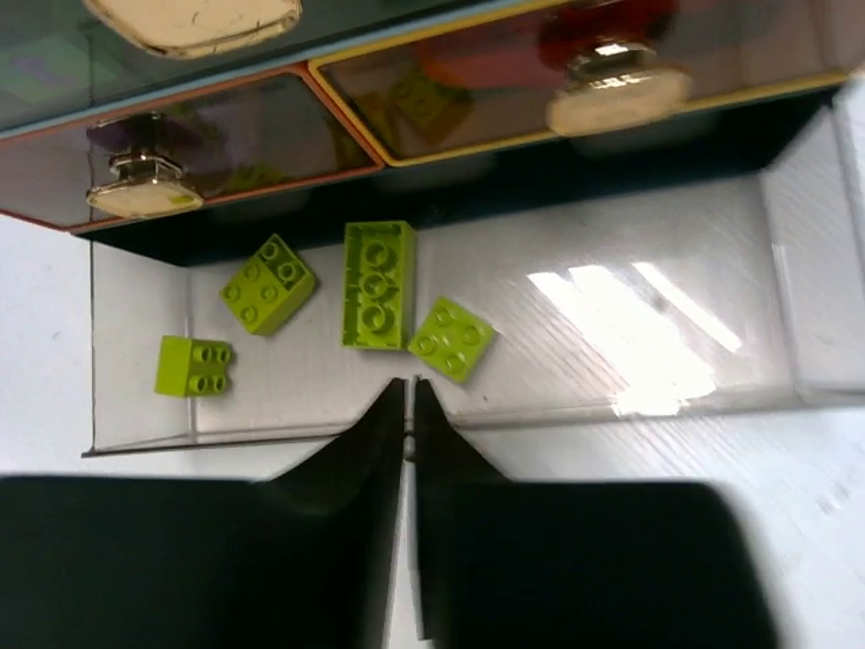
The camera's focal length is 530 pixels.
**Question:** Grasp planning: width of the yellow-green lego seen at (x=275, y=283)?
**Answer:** 4.7 cm.

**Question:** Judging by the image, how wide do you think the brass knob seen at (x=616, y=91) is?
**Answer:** 3.7 cm.

